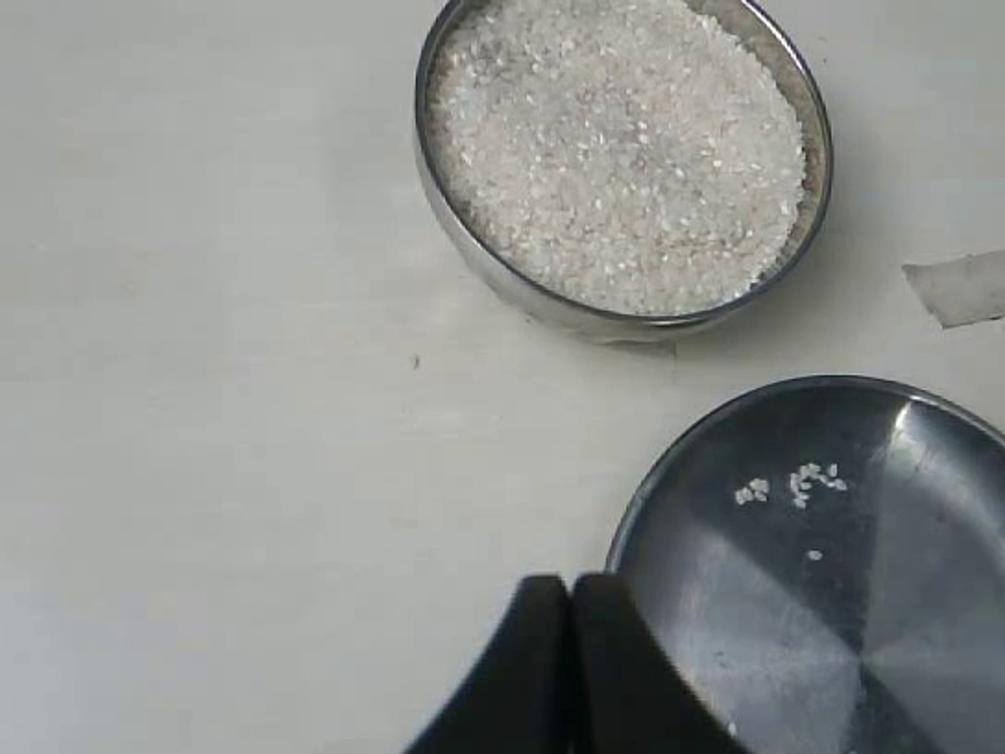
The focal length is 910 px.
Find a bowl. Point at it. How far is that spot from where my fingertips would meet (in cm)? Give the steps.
Where the fingertips would meet: pixel (571, 645), depth ≈ 12.0 cm
Bowl: pixel (455, 194), depth ≈ 27.3 cm
Ahead = object depth - fingertip depth = 27.3 - 12.0 = 15.3 cm
Right of the fingertips ≈ -3.3 cm
Down from the fingertips ≈ -9.4 cm
Total distance = √(ahead² + right² + down²) = √(15.3² + (-3.3)² + (-9.4)²) = 18.3 cm
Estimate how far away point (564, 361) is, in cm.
33.1
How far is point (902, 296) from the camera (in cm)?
37.2
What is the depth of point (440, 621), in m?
0.29
